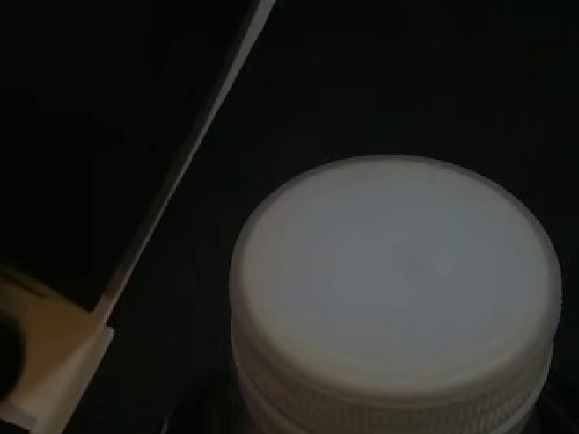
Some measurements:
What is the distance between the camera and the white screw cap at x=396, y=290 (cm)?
7.1 centimetres
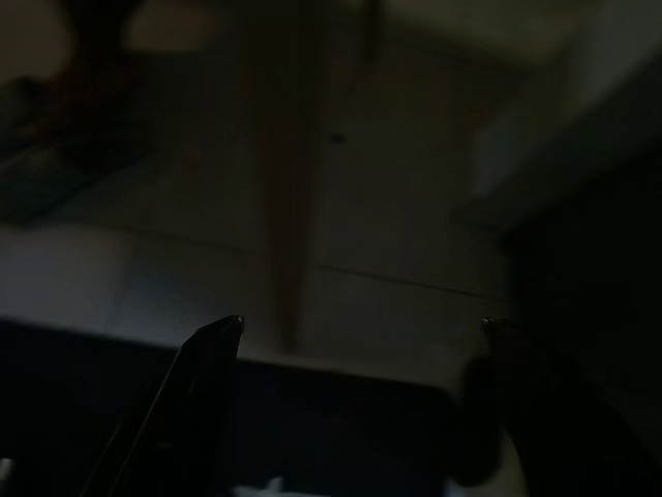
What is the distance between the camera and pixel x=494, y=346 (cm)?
10.4 centimetres
